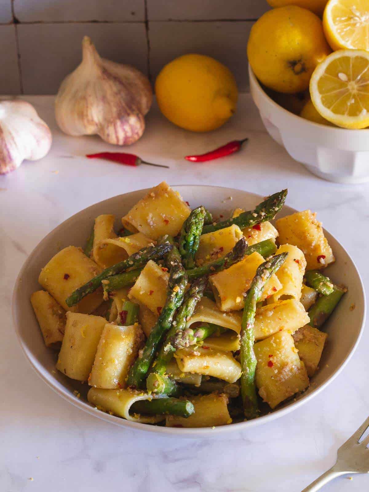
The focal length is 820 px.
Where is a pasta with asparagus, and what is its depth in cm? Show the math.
Location: (191, 310)
Edge pixels: (41, 324), (343, 292)
Apparent size = sqrt((343 - 41)**2 + (324 - 292)**2) = 304 px
True size ~ 19.3 cm
Depth = focal length * true size / apparent size = 820 * 19.3 / 304 = 52.1 cm
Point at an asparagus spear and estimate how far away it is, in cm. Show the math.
Location: (249, 332)
Edge pixels: (244, 415), (265, 262)
Apparent size = sqrt((265 - 244)**2 + (415 - 262)**2) = 154 px
True size ~ 9.5 cm
Depth = focal length * true size / apparent size = 820 * 9.5 / 154 = 50.6 cm
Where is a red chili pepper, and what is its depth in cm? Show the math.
Location: (122, 159)
Edge pixels: (87, 154), (168, 166)
Apparent size = sqrt((168 - 87)**2 + (166 - 154)**2) = 82 px
True size ~ 7.0 cm
Depth = focal length * true size / apparent size = 820 * 7.0 / 82 = 70.0 cm
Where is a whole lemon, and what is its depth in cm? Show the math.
Location: (287, 48)
Edge pixels: (275, 90), (299, 7)
Apparent size = sqrt((299 - 275)**2 + (90 - 7)**2) = 86 px
True size ~ 6.6 cm
Depth = focal length * true size / apparent size = 820 * 6.6 / 86 = 62.9 cm
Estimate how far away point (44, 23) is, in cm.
72.0
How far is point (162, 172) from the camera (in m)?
0.693
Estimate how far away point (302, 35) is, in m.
0.617
